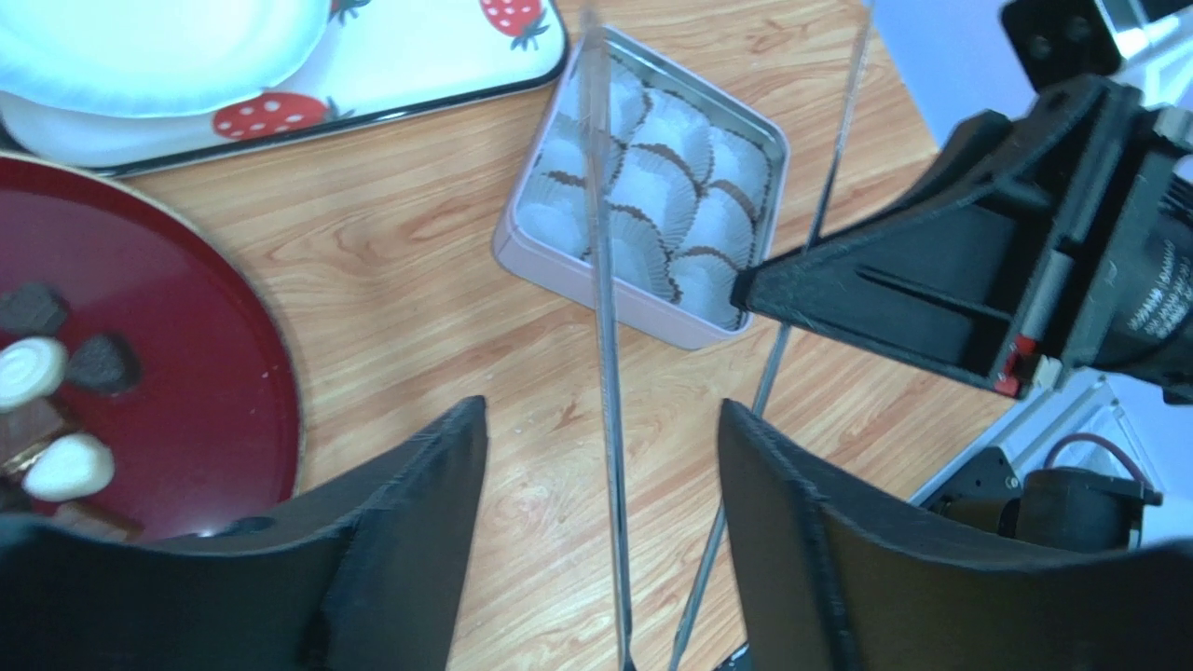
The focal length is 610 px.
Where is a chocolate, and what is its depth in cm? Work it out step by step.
Pixel: (31, 371)
Edge pixels: (34, 338), (34, 400)
Span in the image = 400 − 338 = 62 px
Actual span ≈ 3.1 cm
Depth = focal length × actual span ÷ span in the image = 610 × 3.1 ÷ 62 = 30.5 cm
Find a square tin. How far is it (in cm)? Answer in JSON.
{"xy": [644, 182], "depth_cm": 45.4}
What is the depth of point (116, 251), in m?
0.332
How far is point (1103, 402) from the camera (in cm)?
65.0
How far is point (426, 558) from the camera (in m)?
0.100
